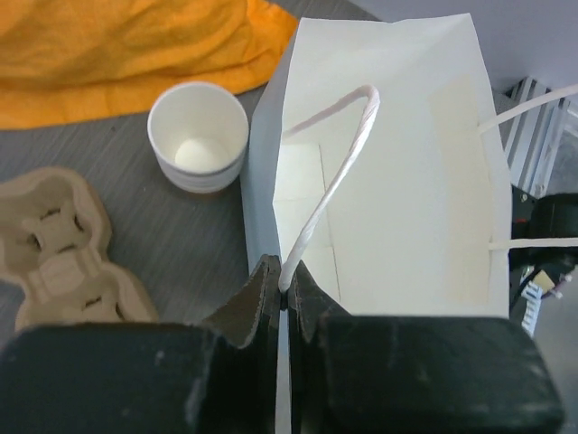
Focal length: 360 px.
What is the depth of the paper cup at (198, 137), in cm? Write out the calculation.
Actual size ≈ 11.0 cm
Opposite edges: (198, 81), (198, 193)
Size in the image = 193 − 81 = 112 px
Depth = focal length × actual size / size in the image = 360 × 11.0 / 112 = 35.4 cm
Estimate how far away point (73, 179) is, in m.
0.355
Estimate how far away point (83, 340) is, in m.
0.033
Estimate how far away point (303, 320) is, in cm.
7.8
